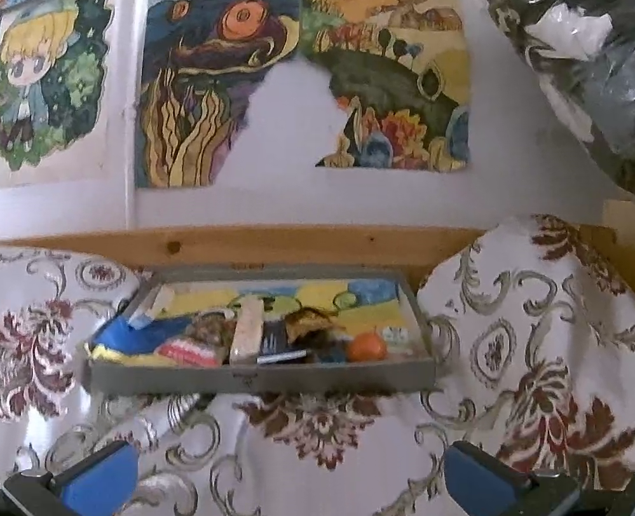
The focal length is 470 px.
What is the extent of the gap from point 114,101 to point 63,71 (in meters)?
0.128

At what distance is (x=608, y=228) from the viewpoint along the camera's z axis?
63.0 centimetres

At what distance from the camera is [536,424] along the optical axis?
0.281m

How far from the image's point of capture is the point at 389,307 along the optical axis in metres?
0.609

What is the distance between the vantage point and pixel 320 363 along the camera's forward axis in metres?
0.426

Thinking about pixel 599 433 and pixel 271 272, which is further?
pixel 271 272

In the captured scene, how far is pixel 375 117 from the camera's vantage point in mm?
705

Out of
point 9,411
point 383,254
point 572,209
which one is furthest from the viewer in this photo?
point 572,209

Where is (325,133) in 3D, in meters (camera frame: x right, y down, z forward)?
(0.013, -0.190, 0.710)

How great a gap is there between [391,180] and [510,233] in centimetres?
22.7

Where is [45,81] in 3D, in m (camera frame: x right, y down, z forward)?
(-0.465, -0.330, 0.699)

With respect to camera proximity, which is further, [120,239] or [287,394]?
[120,239]

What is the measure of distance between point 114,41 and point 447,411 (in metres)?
0.740

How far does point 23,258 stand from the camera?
53.9 cm

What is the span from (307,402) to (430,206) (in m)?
0.410

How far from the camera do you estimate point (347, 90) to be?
701 millimetres

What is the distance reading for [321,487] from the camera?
0.344 metres

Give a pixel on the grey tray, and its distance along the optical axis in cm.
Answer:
(260, 379), 43.1 cm
